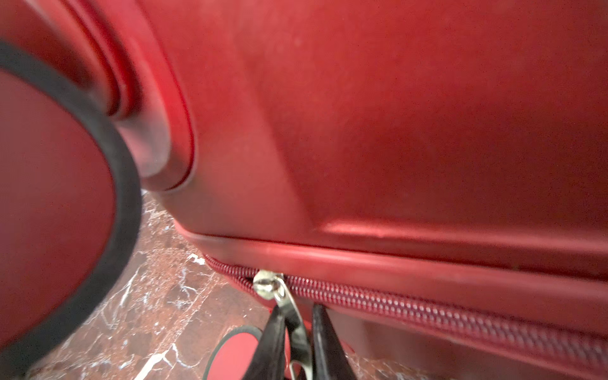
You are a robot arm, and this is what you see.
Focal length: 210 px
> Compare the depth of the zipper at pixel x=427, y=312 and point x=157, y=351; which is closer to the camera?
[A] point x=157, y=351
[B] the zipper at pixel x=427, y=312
B
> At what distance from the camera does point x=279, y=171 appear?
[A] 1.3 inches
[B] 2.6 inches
B
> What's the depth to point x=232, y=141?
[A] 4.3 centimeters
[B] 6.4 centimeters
B
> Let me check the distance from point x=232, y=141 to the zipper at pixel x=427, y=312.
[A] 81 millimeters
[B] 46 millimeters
A
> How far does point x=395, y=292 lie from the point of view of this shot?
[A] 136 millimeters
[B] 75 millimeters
B
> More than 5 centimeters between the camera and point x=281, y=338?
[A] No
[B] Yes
B
